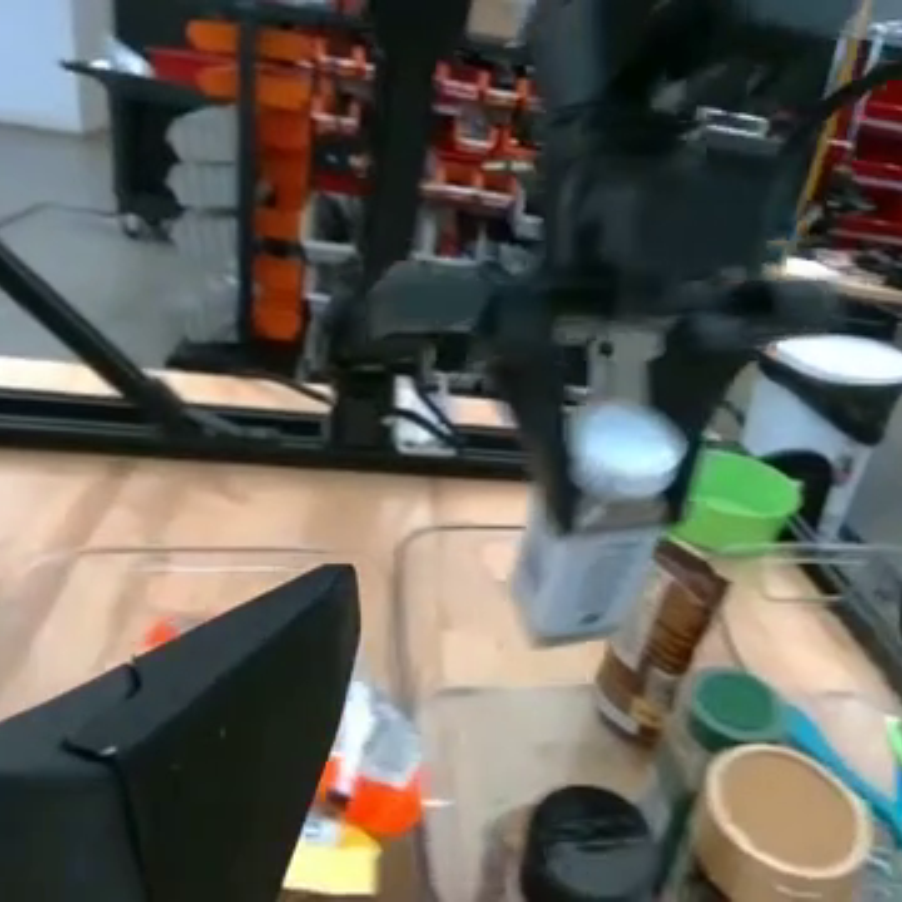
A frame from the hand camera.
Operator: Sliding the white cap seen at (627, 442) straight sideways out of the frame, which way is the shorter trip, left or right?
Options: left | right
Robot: right
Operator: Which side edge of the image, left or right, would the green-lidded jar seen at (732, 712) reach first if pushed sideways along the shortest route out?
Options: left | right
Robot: right
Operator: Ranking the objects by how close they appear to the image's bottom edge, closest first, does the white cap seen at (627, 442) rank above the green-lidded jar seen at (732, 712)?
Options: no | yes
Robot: no
